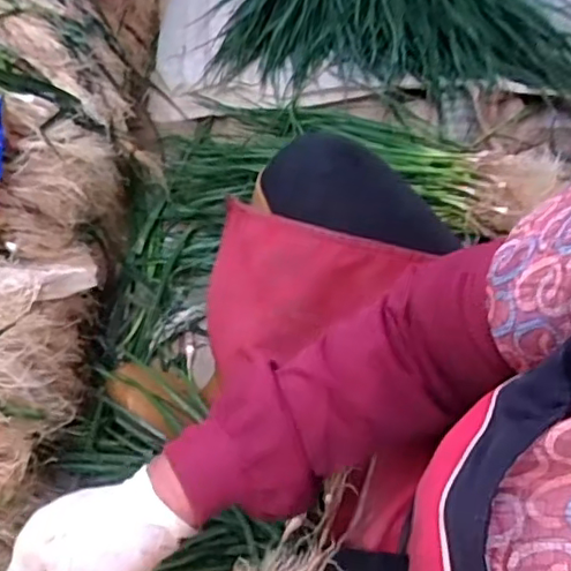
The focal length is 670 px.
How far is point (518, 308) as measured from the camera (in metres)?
0.33

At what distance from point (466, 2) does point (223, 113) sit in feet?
2.04

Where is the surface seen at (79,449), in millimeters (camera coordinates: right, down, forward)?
(-222, 175, 713)

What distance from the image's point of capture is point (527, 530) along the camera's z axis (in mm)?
262

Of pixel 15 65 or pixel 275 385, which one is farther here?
pixel 15 65

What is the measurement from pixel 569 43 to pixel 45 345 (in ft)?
4.00

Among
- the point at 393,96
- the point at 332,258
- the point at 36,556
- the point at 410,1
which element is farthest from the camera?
the point at 410,1

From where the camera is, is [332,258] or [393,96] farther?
[393,96]

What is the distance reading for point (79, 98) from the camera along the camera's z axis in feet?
2.82

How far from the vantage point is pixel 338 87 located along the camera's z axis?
1228mm

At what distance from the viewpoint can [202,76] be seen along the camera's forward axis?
127.0 cm

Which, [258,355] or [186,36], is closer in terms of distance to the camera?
[258,355]

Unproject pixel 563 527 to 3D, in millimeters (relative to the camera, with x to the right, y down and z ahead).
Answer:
(100, 87, 251)

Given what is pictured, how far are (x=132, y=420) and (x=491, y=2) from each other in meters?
1.20

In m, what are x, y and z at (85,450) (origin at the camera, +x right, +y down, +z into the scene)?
(-0.214, 0.176, 0.713)

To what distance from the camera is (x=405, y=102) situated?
122.0 cm

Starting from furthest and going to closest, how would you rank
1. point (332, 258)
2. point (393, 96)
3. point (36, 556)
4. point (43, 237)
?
1. point (393, 96)
2. point (43, 237)
3. point (332, 258)
4. point (36, 556)

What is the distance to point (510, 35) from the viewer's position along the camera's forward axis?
54.46 inches

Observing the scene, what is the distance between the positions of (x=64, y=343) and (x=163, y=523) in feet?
1.30

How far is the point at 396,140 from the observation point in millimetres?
1128

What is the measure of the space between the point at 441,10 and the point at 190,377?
89.1 centimetres

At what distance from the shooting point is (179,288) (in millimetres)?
983

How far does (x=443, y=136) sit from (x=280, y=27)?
427mm
